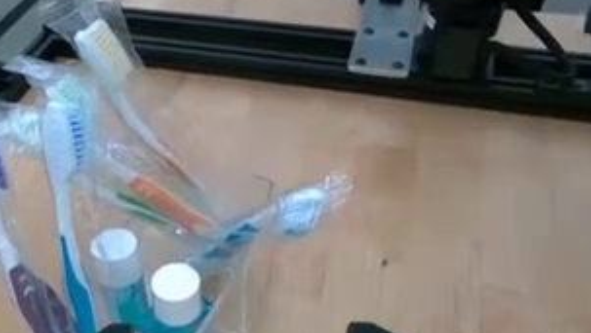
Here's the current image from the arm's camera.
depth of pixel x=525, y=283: 41.8 centimeters
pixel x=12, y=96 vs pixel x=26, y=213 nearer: pixel x=26, y=213
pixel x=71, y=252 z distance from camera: 25.1 centimeters
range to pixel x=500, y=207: 47.1 centimeters
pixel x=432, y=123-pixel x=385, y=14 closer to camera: pixel x=432, y=123
